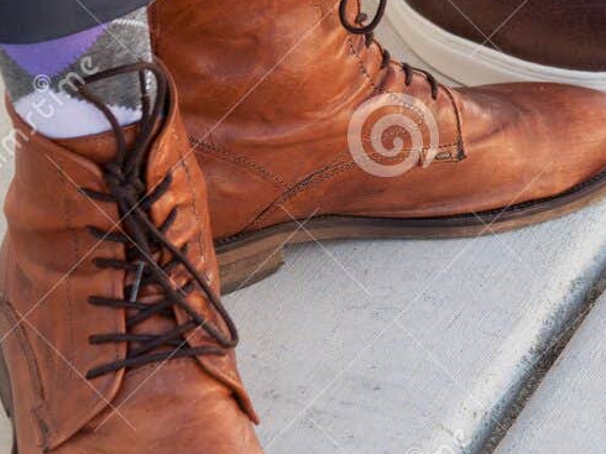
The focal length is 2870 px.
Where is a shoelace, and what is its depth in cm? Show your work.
Pixel: (149, 246)
Endpoints: (120, 71), (170, 355)
Apparent size = sqrt((170 - 120)^2 + (355 - 71)^2) = 288 px
True size: about 11.2 cm
Distance = focal length * true size / apparent size = 2870 * 11.2 / 288 = 111.6 cm
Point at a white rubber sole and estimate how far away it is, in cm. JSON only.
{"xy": [513, 68], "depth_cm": 135.5}
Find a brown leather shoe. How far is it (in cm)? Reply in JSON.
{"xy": [139, 413], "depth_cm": 110.6}
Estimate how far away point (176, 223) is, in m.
1.125
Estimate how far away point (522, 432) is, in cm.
117.9
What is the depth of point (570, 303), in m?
1.242
